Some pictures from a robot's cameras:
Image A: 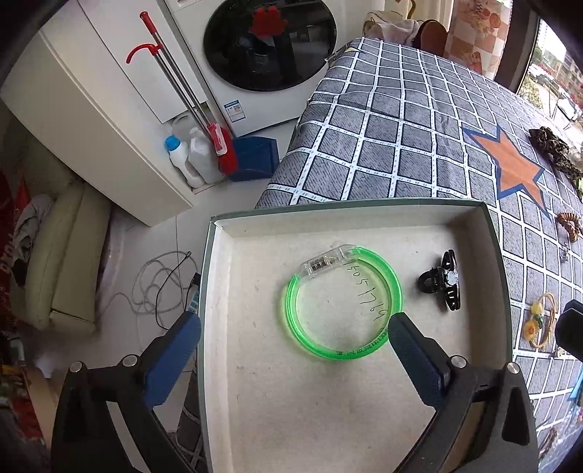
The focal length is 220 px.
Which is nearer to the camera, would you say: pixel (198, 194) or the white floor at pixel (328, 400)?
the white floor at pixel (328, 400)

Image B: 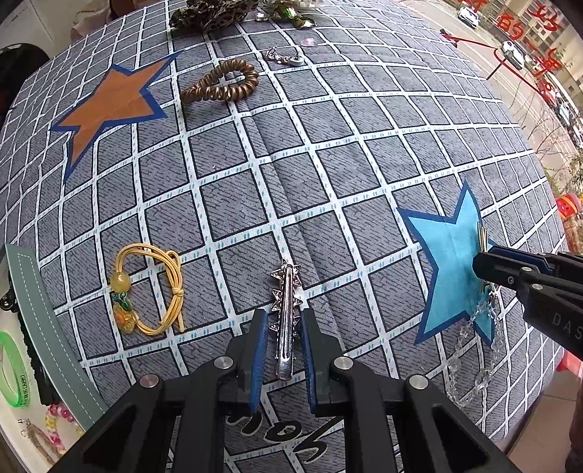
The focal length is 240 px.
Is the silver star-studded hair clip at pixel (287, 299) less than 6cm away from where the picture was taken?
no

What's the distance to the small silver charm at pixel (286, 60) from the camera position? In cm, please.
18.0cm

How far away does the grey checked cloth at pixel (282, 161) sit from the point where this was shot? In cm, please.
15.2cm

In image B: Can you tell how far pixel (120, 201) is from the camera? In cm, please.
13.7cm

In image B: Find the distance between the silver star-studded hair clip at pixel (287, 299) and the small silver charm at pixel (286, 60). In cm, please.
20.1cm

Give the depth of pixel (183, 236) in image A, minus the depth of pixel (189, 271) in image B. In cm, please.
75.7cm

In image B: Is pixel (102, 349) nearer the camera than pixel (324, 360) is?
no

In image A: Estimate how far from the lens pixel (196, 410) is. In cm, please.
13.8cm

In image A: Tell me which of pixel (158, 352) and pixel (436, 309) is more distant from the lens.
pixel (436, 309)

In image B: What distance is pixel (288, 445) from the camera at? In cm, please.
10.9cm

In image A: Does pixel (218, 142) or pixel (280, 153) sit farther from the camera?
pixel (280, 153)

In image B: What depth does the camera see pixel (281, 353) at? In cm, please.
12.0cm

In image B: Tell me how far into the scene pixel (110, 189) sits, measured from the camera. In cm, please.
13.8cm

